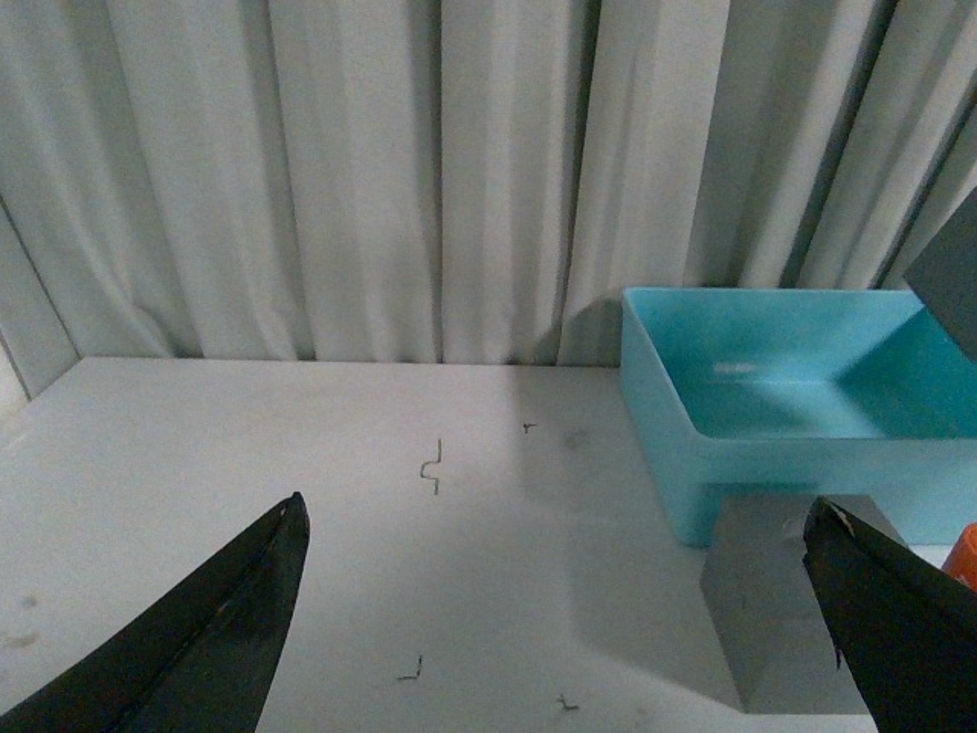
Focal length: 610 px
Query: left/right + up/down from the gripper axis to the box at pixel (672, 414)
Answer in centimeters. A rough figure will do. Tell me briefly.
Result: It's 12 centimeters right and 17 centimeters down.
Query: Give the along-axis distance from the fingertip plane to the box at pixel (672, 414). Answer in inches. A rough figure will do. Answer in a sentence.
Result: In the gripper's forward direction, the gap from the tips to the box at pixel (672, 414) measures 11 inches.
